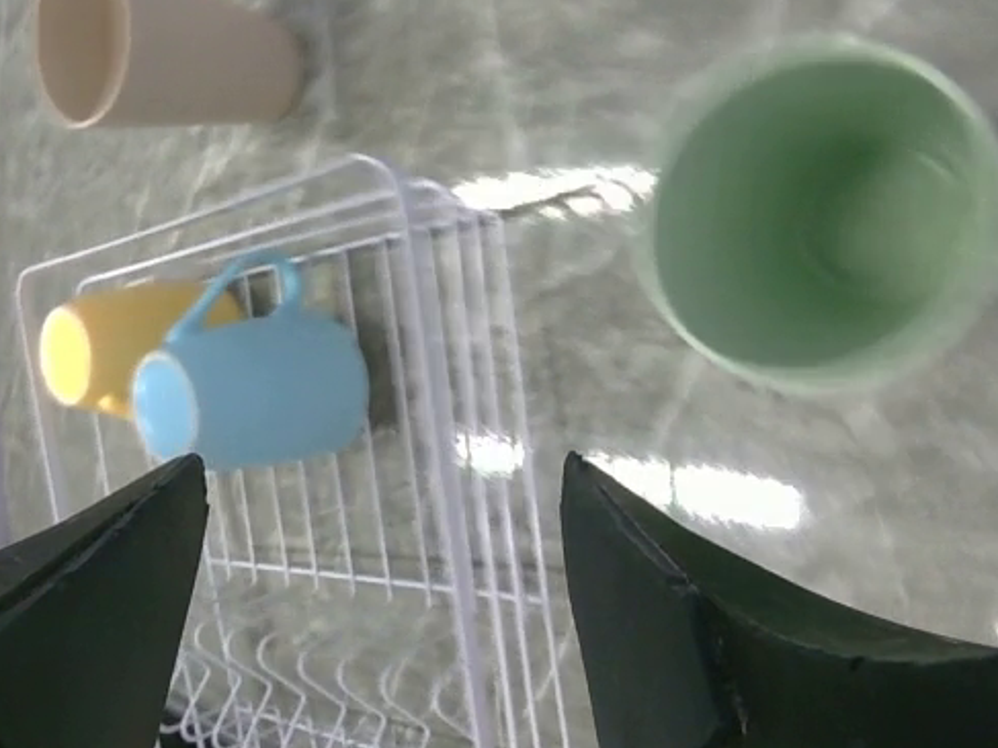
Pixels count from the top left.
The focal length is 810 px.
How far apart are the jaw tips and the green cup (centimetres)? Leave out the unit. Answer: 24.7
